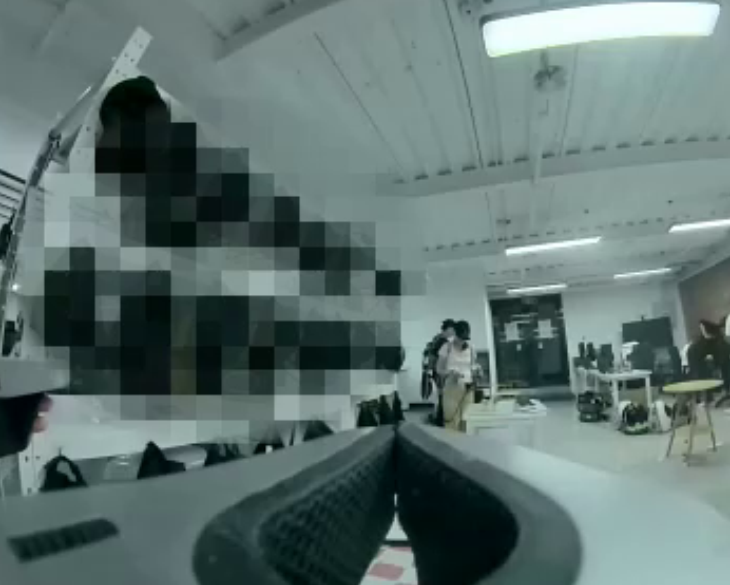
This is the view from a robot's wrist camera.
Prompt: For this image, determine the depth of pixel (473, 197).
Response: Roughly 3.20 m.

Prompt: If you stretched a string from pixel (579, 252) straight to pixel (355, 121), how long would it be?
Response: Looks like 3.86 m.

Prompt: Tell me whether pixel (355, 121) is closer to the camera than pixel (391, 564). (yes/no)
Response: No.

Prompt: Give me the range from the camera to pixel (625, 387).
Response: That's 3.62 m.

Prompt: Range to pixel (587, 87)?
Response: Estimated at 1.60 m.

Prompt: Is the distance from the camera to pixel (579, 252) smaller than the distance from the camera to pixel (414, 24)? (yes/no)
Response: No.

